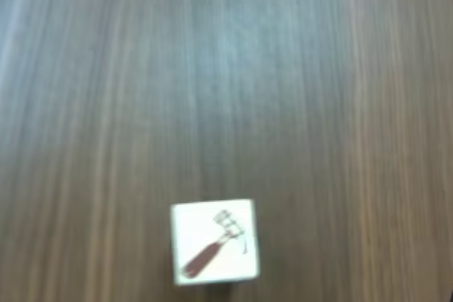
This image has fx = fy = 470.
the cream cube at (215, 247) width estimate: 1.2 inches
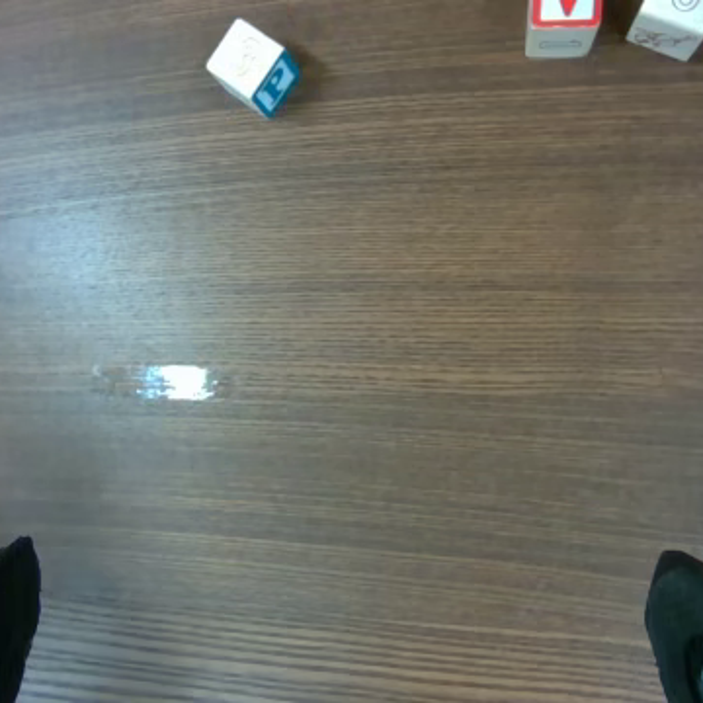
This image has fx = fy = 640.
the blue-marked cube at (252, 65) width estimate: 1.6 inches
